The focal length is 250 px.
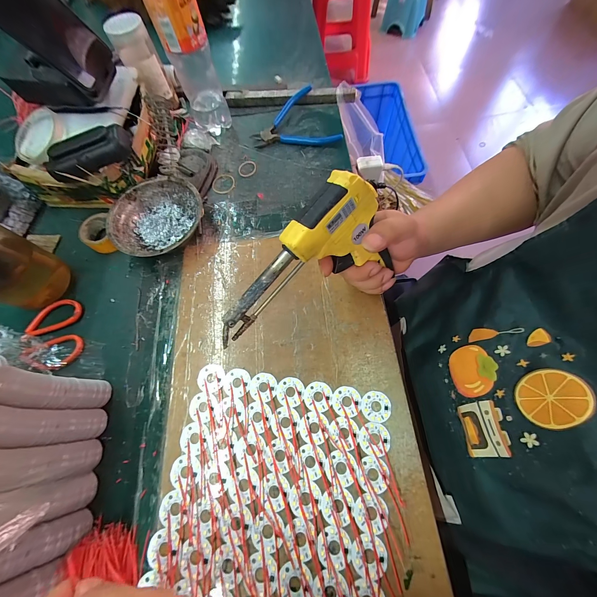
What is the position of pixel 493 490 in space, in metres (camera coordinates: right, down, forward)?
(0.169, 0.166, 0.220)

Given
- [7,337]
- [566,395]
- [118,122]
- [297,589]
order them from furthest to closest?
1. [118,122]
2. [7,337]
3. [297,589]
4. [566,395]

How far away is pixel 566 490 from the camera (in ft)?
0.55

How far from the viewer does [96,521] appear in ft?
0.82

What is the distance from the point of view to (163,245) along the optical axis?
36.6 cm

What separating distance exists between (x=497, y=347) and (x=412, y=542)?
0.19 metres

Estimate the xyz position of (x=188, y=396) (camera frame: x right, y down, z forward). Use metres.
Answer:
(-0.123, 0.110, 0.285)

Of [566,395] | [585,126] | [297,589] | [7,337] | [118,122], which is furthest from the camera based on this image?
[118,122]

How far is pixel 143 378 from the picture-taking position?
30.0 cm

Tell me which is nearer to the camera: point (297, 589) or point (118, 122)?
point (297, 589)

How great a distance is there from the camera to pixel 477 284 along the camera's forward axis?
0.30 meters

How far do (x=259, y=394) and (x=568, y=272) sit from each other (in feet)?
0.99

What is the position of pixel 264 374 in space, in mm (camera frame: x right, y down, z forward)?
(-39, 87, 289)

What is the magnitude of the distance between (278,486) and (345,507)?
66 mm

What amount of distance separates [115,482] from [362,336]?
0.30 metres

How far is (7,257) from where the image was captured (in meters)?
0.31

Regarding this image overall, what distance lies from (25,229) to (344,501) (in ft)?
1.88

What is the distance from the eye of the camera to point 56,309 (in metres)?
0.34

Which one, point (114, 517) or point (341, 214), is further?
point (114, 517)

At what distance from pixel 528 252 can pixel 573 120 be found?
14.7 centimetres

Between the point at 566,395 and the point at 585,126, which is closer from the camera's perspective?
the point at 566,395

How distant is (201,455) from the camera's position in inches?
10.34

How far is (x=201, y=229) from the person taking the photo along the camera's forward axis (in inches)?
14.68
